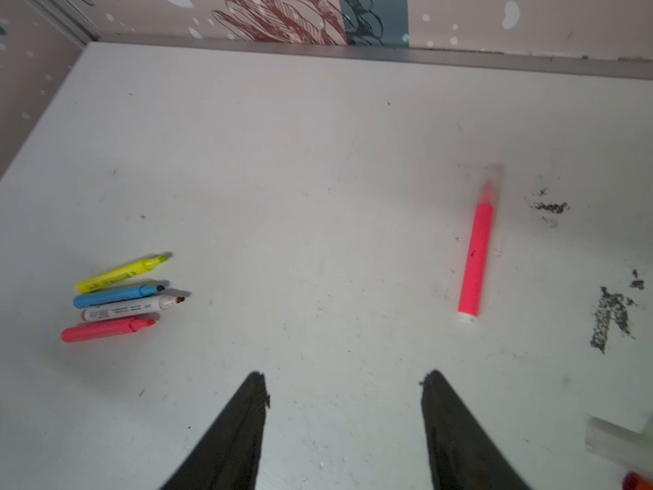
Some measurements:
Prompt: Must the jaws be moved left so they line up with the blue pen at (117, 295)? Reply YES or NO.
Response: YES

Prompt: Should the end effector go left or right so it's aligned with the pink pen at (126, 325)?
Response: left

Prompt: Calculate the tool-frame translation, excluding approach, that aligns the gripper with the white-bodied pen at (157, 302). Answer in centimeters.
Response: left 19.8 cm; down 14.6 cm

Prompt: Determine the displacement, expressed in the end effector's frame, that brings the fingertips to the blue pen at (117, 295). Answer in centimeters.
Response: left 25.3 cm; down 15.1 cm; forward 21.2 cm

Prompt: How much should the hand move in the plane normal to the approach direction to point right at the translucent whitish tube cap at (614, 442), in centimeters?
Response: right 19.1 cm; down 14.8 cm

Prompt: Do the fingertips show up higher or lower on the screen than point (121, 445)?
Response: higher

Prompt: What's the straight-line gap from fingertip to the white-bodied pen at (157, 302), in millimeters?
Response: 314 mm

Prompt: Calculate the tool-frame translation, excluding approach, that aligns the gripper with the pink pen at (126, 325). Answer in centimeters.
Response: left 23.2 cm; down 16.8 cm

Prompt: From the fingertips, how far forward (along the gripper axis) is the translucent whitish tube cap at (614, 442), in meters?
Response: 0.061 m

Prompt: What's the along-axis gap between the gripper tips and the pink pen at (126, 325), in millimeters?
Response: 186 mm

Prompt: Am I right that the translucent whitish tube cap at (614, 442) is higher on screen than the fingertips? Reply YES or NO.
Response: NO

